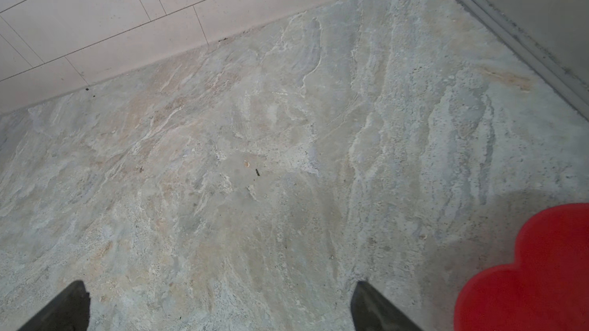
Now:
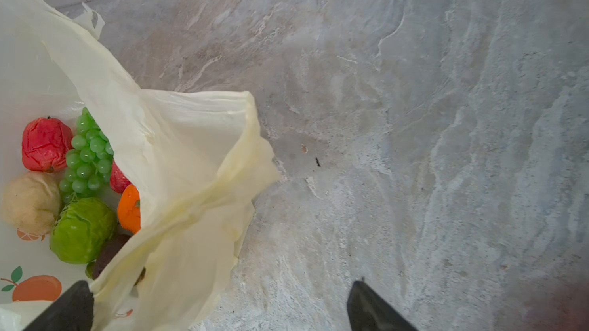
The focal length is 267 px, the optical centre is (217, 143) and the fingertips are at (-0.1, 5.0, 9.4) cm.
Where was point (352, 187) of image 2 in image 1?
[286, 188]
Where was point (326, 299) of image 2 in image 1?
[266, 291]
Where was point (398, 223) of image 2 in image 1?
[326, 212]
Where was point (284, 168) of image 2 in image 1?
[230, 181]
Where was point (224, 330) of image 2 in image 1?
out of view
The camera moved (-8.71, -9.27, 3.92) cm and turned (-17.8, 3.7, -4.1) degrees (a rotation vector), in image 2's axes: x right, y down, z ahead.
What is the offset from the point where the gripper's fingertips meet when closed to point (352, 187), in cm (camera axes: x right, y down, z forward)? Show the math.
Same point in image 1: (286, 188)
Lens distortion: small
Corrected for the turn = (286, 188) rotated by (17.8, -3.7, 4.1) degrees = (267, 108)
Parallax in x = 267 - 352 = -85 px
Pixels from centre = 267 - 217 = 50 px
Depth = (focal length × move right - pixels from centre × move ahead) / parallax = (267 × (-8.71) - 50 × 3.92) / (-85) = (-2325.57 - 196) / (-85) = -2521.57 / (-85) = 29.7 cm
Right of the camera ≈ 15.0 cm
Down from the camera ≈ 4.6 cm
Offset = (right, down, depth) - fingertips = (15.0, 4.6, 29.7) - (-0.1, 5.0, 9.4) = (15.1, -0.4, 20.3) cm
Between the fingers? no
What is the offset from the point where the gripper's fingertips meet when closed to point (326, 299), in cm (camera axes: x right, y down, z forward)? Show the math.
Same point in image 1: (266, 291)
Lens distortion: small
Corrected for the turn = (266, 291) rotated by (17.8, -3.7, 4.1) degrees = (237, 197)
Parallax in y = 197 - 299 = -102 px
Pixels from centre = 197 - 143 = 54 px
Depth = (focal length × move down - pixels from centre × move ahead) / parallax = (267 × (-9.27) - 54 × 3.92) / (-102) = (-2475.09 - 211.68) / (-102) = -2686.77 / (-102) = 26.3 cm
Right of the camera ≈ 10.9 cm
Down from the camera ≈ 14.2 cm
Offset = (right, down, depth) - fingertips = (10.9, 14.2, 26.3) - (-0.1, 5.0, 9.4) = (11.0, 9.2, 16.9) cm
Between the fingers? no
